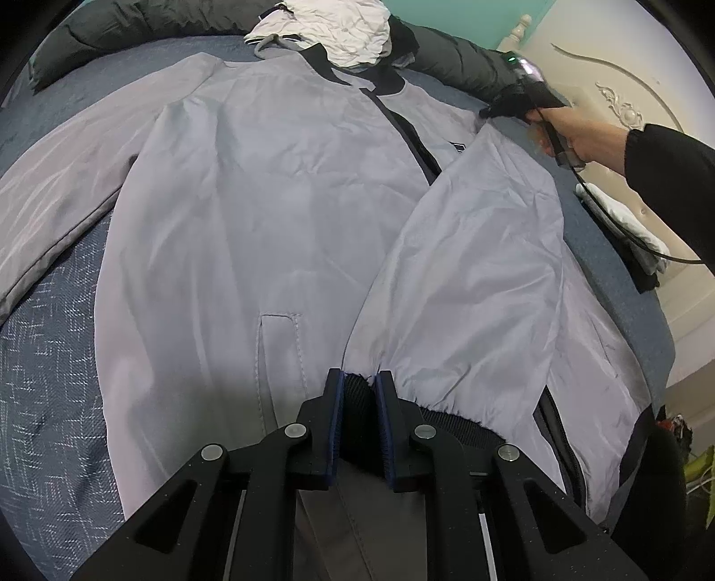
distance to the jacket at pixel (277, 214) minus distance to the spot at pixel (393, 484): 75 mm.
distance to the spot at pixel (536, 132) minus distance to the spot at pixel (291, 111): 101 mm.
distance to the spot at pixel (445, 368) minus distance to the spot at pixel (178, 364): 47 mm.
